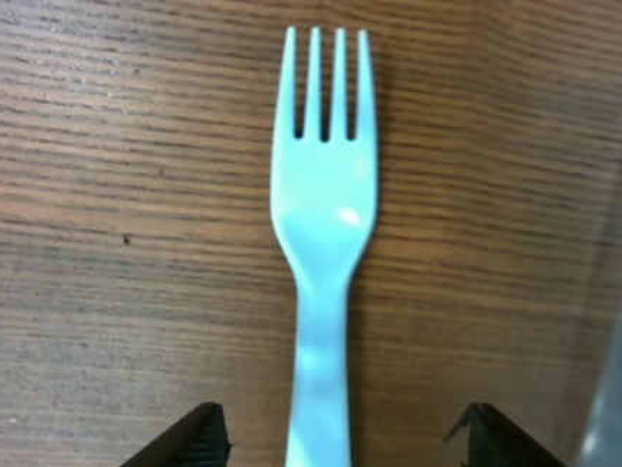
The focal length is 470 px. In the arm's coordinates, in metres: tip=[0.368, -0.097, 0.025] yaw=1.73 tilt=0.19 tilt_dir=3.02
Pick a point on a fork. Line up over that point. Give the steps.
Fork: at (323, 170)
Spot straight below the gripper: (342, 363)
Error right in the picture ≈ -0.004 m
Error up in the picture ≈ 0.048 m
Picture right, in the arm's axes = (cos(yaw), sin(yaw)) = (cos(1.73), sin(1.73)) = (-0.159, 0.987)
Picture up, in the arm's axes = (-sin(yaw), cos(yaw)) = (-0.987, -0.159)
Move = error right × picture right + error up × picture up = -0.004 × (-0.159, 0.987) + 0.048 × (-0.987, -0.159) = (-0.047, -0.012) m
Target = tip + move = (0.368, -0.097) + (-0.047, -0.012) = (0.321, -0.109) m
Distance to move = √((-0.047)² + (-0.012)²) = 0.049 m
Lined up before moving (within 0.02 m)? 0.049 ≥ 0.02, so no
